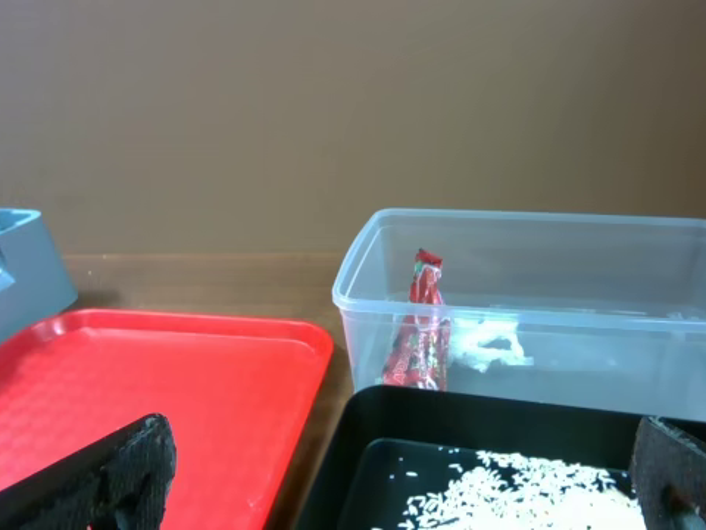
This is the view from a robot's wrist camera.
**Question:** Estimate the straight-line distance from the gripper tips to the black tray at pixel (586, 436). A rough figure will do. Don't use digits.
**Answer:** twenty-five centimetres

**Question:** fingertips to the red wrapper at pixel (415, 367) under 40 centimetres? Write 1 for yes and 0 for no.
**Answer:** 1

